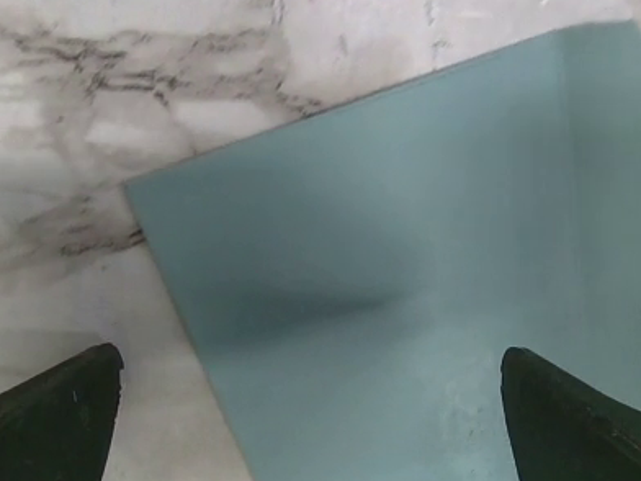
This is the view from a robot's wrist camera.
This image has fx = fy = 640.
The along-axis distance from the fingertips to the teal sheet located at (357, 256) works out to 1.2 in.
Lining my fingers up with the teal sheet takes a sideways move of 0.4 in to the right.
